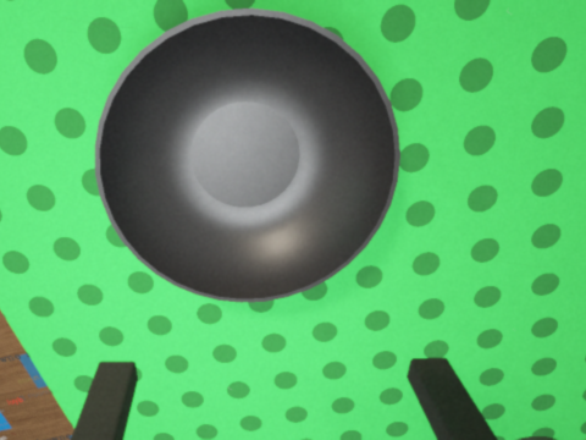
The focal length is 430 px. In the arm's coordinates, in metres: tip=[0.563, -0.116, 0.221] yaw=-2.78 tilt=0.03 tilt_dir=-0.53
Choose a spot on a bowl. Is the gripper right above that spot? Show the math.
Bowl: at (247, 155)
Going straight down, the gripper lands at: (250, 151)
Gap right in the picture ≈ -0.002 m
Gap up in the picture ≈ -0.003 m
Picture right, in the arm's axes = (cos(yaw), sin(yaw)) = (cos(-2.78), sin(-2.78)) = (-0.935, -0.354)
Picture up, in the arm's axes = (-sin(yaw), cos(yaw)) = (0.354, -0.935)
Move = gap right * picture right + gap up * picture up = -0.002 * (-0.935, -0.354) + (-0.003) * (0.354, -0.935) = (0.001, 0.004) m
Goal = tip + move = (0.563, -0.116) + (0.001, 0.004) = (0.564, -0.112) m
Distance to move = sqrt(0.001^2 + 0.004^2) = 0.004 m
Lined up (within 0.02 m)? 0.004 < 0.02, so yes
